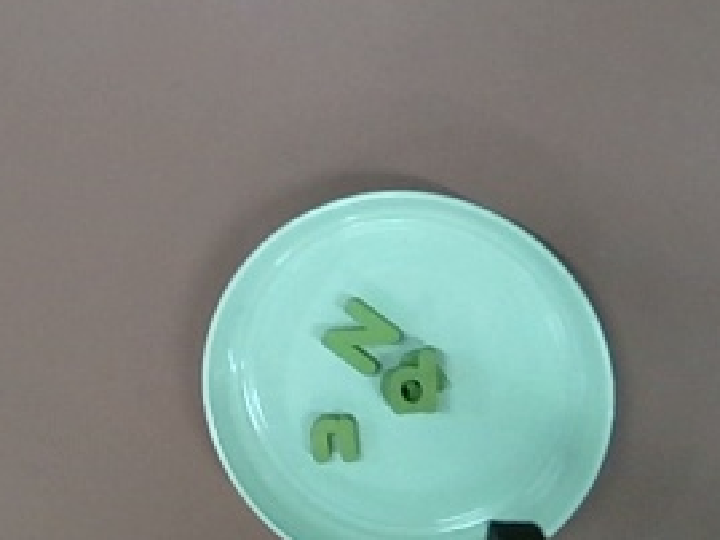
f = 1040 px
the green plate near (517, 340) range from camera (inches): 20.9
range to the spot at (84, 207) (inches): 21.5
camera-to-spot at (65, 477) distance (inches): 22.7
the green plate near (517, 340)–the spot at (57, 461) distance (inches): 10.3
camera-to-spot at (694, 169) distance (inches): 20.2
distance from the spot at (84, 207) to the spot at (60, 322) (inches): 2.6
